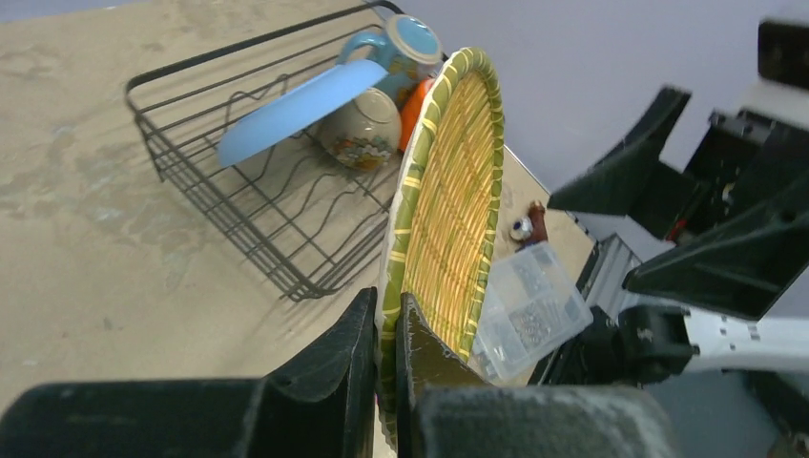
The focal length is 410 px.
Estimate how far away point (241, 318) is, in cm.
40.4
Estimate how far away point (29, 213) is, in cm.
35.8
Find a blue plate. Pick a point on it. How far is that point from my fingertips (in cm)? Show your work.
Where the fingertips would meet: pixel (389, 298), depth ≈ 14.8 cm
Blue plate: pixel (290, 114), depth ≈ 34.9 cm
Ahead = object depth − fingertip depth = 34.9 − 14.8 = 20.1 cm
Right of the fingertips ≈ -9.4 cm
Down from the fingertips ≈ -12.3 cm
Straight-line distance = √(ahead² + right² + down²) = √(20.1² + (-9.4)² + (-12.3)²) = 25.4 cm
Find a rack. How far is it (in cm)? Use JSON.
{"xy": [277, 200], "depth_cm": 48.2}
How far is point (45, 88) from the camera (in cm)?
41.5
